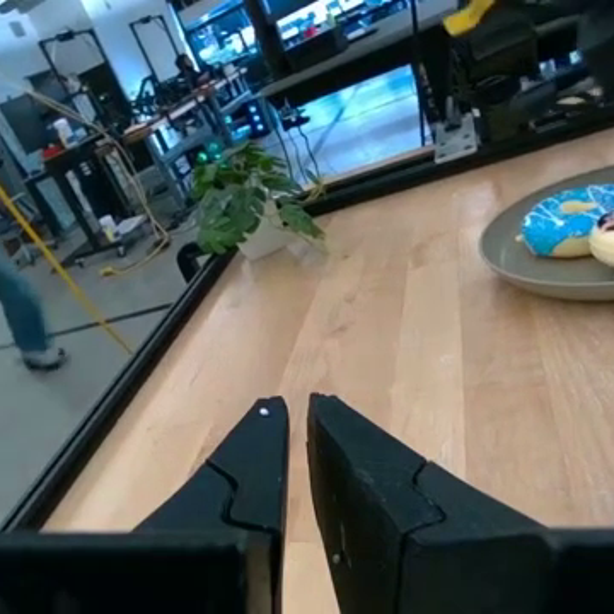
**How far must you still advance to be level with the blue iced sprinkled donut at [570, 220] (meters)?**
about 0.306m

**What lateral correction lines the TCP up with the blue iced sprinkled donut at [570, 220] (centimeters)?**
23.1cm right

